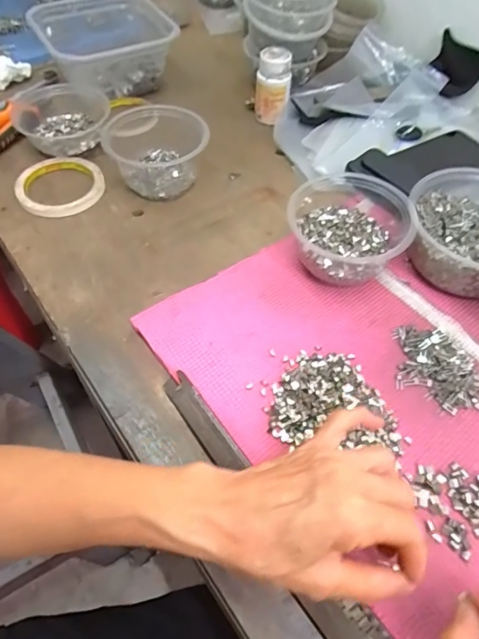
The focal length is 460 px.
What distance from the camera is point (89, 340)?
0.426m

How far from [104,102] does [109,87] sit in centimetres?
5.9

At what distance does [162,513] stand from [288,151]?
47.3 cm

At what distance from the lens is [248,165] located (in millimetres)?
575

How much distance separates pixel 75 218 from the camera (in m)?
0.514

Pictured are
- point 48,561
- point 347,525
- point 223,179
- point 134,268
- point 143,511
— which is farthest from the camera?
point 48,561

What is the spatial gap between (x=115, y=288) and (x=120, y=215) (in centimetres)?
10.4

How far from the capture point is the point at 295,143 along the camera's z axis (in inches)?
23.22

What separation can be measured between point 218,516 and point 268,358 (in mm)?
169

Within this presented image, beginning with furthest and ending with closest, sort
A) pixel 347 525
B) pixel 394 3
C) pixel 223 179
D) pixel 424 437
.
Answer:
pixel 394 3 → pixel 223 179 → pixel 424 437 → pixel 347 525

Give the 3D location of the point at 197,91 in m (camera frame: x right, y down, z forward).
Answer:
(-0.060, -0.330, 0.672)

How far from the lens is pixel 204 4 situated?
843mm

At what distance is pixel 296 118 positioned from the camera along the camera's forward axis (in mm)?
618

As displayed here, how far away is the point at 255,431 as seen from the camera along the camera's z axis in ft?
1.197

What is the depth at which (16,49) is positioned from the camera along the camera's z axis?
68.6 cm

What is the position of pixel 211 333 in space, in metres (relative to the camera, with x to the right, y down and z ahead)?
(-0.025, 0.013, 0.414)

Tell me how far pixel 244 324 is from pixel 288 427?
104 millimetres

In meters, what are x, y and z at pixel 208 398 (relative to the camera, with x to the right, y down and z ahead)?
(-0.026, 0.065, 0.384)

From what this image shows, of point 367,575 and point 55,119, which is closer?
point 367,575

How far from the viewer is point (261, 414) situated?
37.2 centimetres

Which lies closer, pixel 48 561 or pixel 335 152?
pixel 335 152

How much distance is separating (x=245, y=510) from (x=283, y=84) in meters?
0.524
